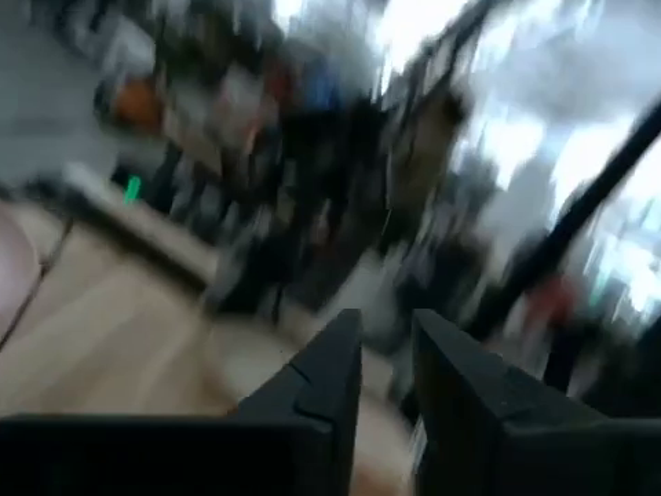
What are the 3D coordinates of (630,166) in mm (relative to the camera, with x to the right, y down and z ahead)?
(476, -130, 683)

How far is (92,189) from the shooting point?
840 millimetres

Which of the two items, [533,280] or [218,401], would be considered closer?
[218,401]

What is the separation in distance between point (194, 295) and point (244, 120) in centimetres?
144.0

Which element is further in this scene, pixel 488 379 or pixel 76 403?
pixel 76 403

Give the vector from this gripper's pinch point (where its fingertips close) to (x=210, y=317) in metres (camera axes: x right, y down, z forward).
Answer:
(-0.210, 0.093, 0.624)

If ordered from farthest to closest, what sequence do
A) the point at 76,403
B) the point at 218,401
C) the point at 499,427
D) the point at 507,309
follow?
the point at 507,309
the point at 218,401
the point at 76,403
the point at 499,427

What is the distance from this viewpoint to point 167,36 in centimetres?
455.5

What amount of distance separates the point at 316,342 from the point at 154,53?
526.2 cm

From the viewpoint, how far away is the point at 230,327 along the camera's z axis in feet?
2.380

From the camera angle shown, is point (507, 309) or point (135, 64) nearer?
point (507, 309)

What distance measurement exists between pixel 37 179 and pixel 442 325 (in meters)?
0.842

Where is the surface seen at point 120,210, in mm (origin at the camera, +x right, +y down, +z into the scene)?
(-389, -70, 844)

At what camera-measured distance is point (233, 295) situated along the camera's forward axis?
76.3 cm

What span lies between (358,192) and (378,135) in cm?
8.7

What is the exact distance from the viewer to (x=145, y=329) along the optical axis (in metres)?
0.609

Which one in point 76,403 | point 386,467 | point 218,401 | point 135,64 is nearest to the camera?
point 76,403

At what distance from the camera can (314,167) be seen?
0.479 m

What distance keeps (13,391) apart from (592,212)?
0.796 meters

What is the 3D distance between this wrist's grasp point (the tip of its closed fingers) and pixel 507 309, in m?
0.706

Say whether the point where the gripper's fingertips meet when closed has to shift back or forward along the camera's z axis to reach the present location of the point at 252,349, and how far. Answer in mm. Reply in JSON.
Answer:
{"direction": "forward", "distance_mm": 600}

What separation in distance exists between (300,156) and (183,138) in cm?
140.3

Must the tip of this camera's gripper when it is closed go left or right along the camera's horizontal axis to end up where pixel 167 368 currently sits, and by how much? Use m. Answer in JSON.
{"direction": "left", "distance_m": 0.222}

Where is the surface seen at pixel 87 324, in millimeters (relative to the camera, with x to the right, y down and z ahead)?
(-295, 93, 553)

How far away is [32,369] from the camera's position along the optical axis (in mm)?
453

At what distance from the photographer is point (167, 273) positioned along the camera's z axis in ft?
2.499

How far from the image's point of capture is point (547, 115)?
3.534m
